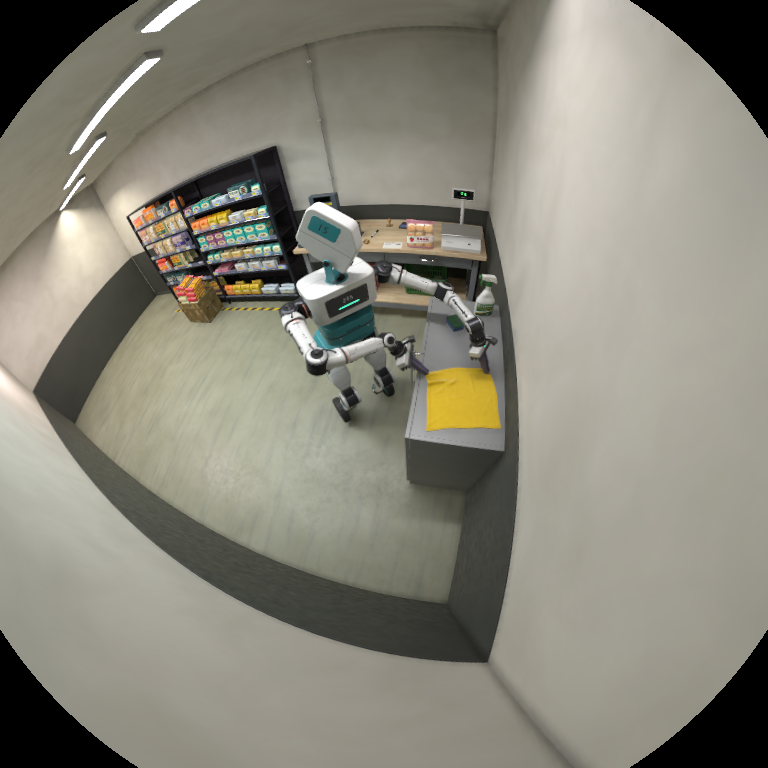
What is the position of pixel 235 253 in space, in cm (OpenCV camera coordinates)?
(-163.2, -143.4, 247.9)

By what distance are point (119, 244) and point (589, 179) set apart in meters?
5.88

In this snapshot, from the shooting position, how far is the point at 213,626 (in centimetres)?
39.9

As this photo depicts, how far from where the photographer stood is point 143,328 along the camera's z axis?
3.32 meters

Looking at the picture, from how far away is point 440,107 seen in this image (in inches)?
51.23

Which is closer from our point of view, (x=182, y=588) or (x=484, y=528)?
(x=182, y=588)

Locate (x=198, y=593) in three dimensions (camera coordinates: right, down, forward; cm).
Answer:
(-58.4, 66.0, 54.3)

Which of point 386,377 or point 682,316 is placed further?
point 386,377

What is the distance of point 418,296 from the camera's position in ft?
8.18

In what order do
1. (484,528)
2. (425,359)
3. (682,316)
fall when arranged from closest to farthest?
(682,316)
(484,528)
(425,359)

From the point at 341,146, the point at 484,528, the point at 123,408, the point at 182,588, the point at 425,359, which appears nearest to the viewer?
the point at 182,588

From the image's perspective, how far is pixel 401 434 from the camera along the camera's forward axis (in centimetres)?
202.0

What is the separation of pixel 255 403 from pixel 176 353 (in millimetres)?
1695

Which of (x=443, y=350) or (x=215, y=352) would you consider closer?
(x=443, y=350)

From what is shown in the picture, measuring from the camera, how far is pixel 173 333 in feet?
10.05

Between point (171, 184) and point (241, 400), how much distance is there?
2.92m

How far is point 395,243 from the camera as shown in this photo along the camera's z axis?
198.0 centimetres

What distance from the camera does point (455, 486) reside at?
165.7cm

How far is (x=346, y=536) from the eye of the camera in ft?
5.36

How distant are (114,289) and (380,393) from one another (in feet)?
16.22

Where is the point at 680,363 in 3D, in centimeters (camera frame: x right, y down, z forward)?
(38.5, -2.7, 20.6)

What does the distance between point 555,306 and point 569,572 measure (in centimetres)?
68.9

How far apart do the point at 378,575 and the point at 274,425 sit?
4.653 feet
